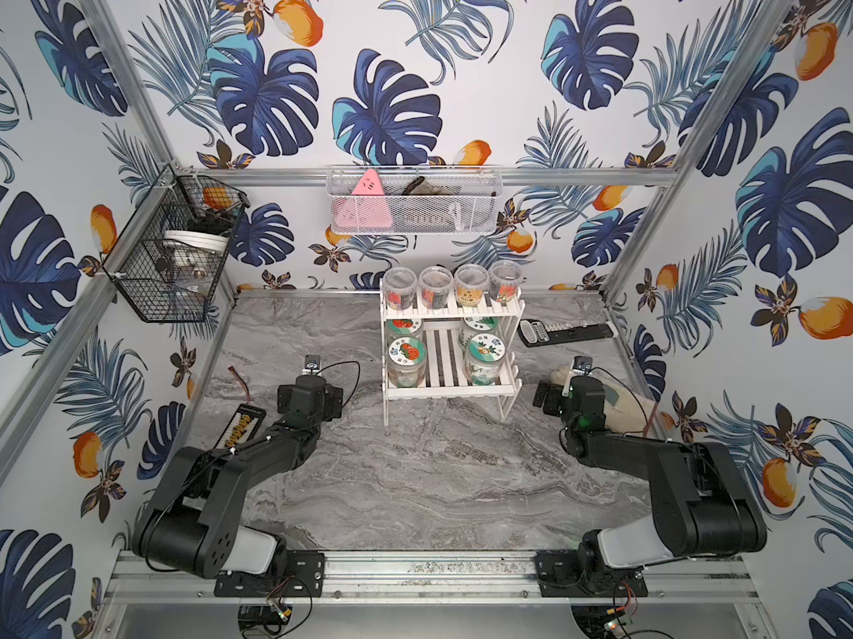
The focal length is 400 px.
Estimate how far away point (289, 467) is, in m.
0.647
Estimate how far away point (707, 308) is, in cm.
87.7
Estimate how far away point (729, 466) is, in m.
0.483
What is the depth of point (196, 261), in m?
0.924
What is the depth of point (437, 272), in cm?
81.0
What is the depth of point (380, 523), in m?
0.825
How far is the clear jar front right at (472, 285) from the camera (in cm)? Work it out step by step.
Real size ~ 9.0 cm
Opposite edges: (472, 263), (472, 307)
Size in the image = 307 - 263 = 44 px
Distance = focal length * real size / size in the image = 400 * 9.0 / 44 = 81.8 cm
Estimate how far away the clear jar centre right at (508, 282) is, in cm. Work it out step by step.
Real size ~ 9.5 cm
Opposite edges: (508, 259), (508, 305)
Size in the image = 305 - 259 = 46 px
Distance = focal length * real size / size in the image = 400 * 9.5 / 46 = 82.6 cm
